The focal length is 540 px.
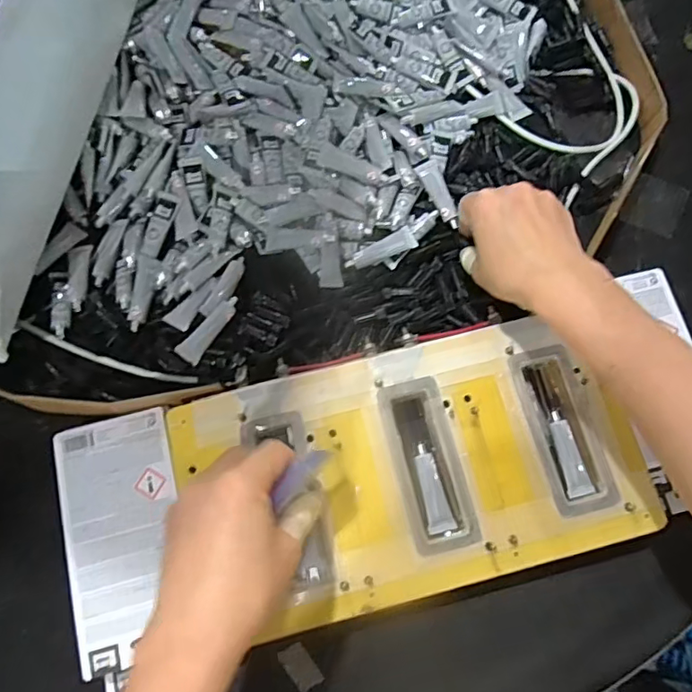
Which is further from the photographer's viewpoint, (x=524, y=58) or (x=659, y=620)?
(x=524, y=58)

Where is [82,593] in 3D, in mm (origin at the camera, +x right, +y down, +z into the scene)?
(-173, 162, 354)

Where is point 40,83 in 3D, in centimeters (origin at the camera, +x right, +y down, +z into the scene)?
(-23.0, -19.8, 40.7)

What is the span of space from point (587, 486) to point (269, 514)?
223 mm

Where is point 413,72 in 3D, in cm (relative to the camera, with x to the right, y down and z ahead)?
(5.9, -23.8, 47.0)

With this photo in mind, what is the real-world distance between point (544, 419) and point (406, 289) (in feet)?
0.466

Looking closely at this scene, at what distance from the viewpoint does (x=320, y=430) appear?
1.228ft

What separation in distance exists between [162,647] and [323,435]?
0.166 meters

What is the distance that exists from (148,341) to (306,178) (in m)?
0.179

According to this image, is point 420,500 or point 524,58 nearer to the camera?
point 420,500

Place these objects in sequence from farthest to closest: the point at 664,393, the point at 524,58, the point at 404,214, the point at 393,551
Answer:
the point at 524,58 → the point at 404,214 → the point at 393,551 → the point at 664,393

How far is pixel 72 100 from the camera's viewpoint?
42.4 centimetres

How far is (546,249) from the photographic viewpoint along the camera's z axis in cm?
33.9

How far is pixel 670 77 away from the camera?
491mm

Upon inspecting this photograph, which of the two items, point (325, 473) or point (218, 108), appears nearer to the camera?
point (325, 473)

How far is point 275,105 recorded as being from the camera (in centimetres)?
45.4

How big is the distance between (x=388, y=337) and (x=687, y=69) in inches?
14.87

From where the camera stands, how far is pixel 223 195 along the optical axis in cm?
43.0

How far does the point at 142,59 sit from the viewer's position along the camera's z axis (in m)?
0.472

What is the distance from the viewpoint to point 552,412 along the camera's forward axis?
1.259 feet

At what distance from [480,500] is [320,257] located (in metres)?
0.216

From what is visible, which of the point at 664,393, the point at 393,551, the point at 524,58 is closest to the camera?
the point at 664,393

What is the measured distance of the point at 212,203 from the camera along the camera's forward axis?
42.8 cm
